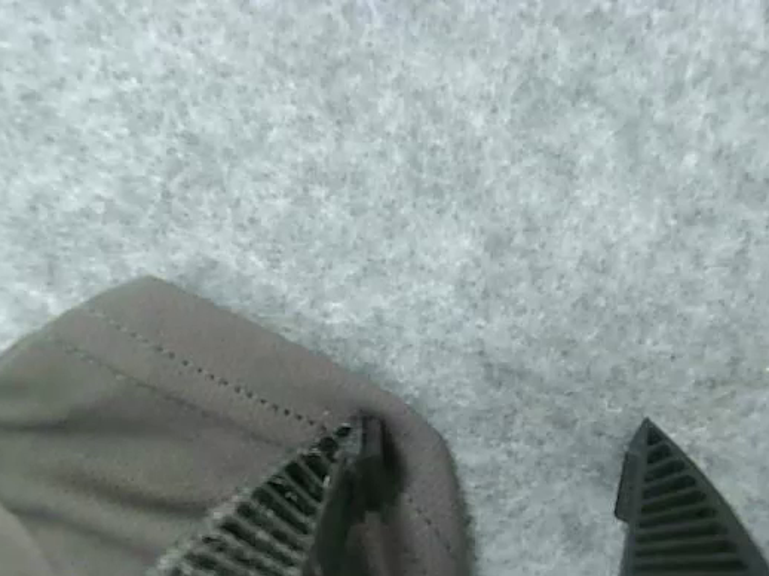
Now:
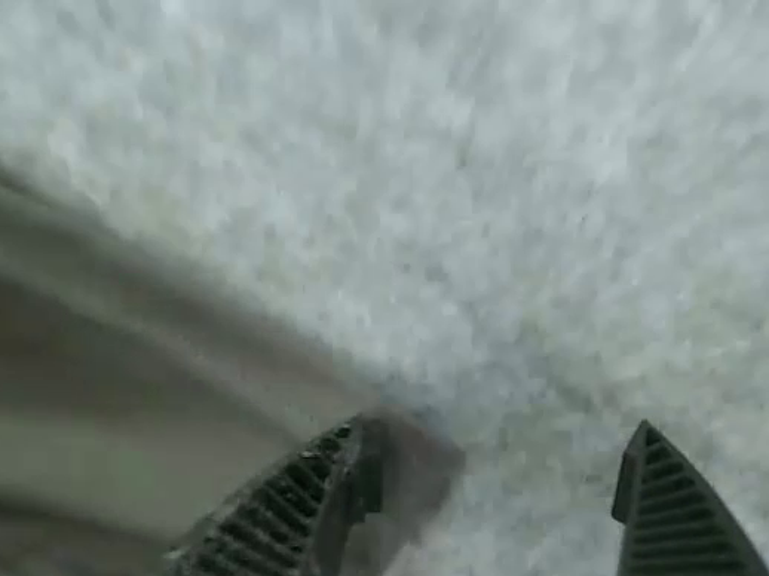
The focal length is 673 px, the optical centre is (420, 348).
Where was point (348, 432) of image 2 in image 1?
on the gripper
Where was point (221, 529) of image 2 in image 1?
on the gripper
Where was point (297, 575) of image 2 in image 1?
on the gripper
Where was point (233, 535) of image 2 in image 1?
on the gripper
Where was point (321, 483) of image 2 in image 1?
on the gripper
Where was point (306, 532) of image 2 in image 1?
on the gripper
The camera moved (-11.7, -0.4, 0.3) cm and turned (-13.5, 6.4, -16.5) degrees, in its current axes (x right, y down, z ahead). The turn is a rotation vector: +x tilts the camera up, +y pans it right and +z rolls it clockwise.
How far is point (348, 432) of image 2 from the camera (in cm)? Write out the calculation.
Match in image 1: it moves with the camera, so can't triangulate
Depth by eye ≈ 12.3 cm
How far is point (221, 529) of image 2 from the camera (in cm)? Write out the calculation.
Match in image 1: it moves with the camera, so can't triangulate
Depth by eye ≈ 9.6 cm
